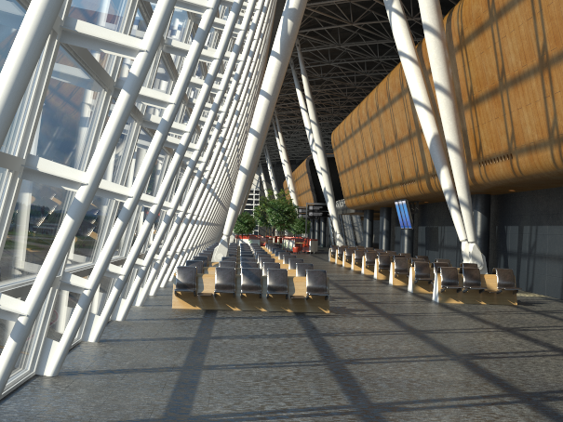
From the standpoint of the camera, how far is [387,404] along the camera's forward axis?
8.17 metres

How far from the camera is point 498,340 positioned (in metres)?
13.5

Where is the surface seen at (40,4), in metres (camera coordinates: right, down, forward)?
(-1.07, -0.92, 3.60)

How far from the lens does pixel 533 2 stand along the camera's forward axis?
17.9 metres

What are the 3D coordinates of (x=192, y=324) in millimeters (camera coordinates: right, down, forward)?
(-1549, 1979, 14090)

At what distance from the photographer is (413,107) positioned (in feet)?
98.9

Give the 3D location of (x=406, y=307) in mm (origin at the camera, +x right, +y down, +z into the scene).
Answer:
(2809, 2192, 18854)

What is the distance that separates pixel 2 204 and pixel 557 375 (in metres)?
7.22

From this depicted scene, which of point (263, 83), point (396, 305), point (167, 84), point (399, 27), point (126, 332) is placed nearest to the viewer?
point (126, 332)

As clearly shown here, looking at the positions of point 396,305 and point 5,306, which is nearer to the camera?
point 5,306

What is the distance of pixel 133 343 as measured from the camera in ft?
38.2

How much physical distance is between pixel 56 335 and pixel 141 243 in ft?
6.97

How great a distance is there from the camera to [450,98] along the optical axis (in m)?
24.1

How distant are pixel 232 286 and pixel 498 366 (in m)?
7.18

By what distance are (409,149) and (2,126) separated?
96.1 feet

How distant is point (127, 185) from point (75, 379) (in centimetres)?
433

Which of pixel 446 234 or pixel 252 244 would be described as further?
pixel 252 244

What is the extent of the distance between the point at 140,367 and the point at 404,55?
19639 mm

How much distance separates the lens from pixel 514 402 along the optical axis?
8.57 meters

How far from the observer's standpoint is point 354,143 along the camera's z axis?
148 feet

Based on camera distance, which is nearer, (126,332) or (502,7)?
(126,332)

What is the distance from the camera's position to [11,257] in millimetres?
6949

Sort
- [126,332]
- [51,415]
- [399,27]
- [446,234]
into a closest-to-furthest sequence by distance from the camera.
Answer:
[51,415], [126,332], [399,27], [446,234]
